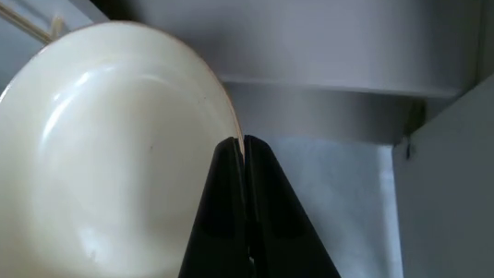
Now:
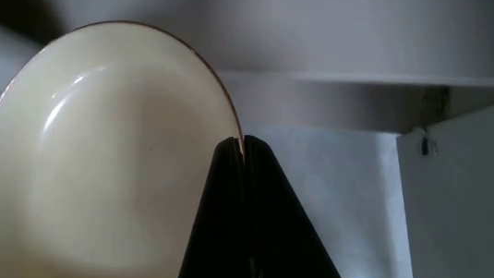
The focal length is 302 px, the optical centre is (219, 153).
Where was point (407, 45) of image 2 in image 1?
[378, 63]
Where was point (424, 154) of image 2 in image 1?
[407, 158]
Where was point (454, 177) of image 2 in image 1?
[426, 170]
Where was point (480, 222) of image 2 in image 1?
[440, 198]
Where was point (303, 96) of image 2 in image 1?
[313, 113]
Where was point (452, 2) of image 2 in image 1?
[407, 36]
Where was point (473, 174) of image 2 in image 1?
[436, 163]
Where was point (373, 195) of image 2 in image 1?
[373, 203]
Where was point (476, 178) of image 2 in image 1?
[437, 166]
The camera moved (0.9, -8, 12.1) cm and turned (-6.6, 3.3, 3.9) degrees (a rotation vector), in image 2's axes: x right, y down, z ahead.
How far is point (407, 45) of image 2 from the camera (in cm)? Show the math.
Same point in image 1: (378, 63)
Lens distortion: small
With the camera's turn undone = (378, 63) rotated by (6.6, -3.3, -3.9) degrees = (355, 16)
Disparity in x = 355 - 407 = -52 px
Pixels from centre = 355 - 219 = 136 px
Depth = (focal length * move right - pixels from centre * move ahead) / disparity = (302 * 0.9 - 136 * 12.1) / (-52) = (271.8 - 1645.6) / (-52) = -1373.8 / (-52) = 26.4 cm
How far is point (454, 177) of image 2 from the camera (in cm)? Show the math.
Same point in image 1: (426, 170)
Lens distortion: small
With the camera's turn undone = (426, 170) rotated by (6.6, -3.3, -3.9) degrees = (401, 122)
Disparity in y = 122 - 177 = -55 px
Pixels from centre = 122 - 153 = -31 px
Depth = (focal length * move down - pixels from centre * move ahead) / disparity = (302 * (-8) - (-31) * 12.1) / (-55) = (-2416 - (-375.1)) / (-55) = -2040.9 / (-55) = 37.1 cm
